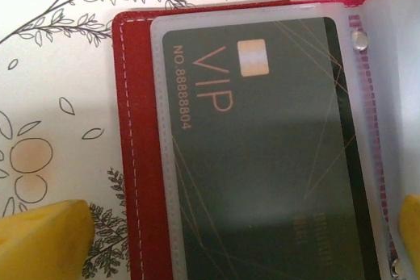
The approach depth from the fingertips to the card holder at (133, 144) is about 0.3 inches.
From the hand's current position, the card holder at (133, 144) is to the left.
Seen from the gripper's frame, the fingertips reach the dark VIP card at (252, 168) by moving 0.1 inches right, 0.5 inches up and 0.2 inches forward.
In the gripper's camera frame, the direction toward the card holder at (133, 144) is up.
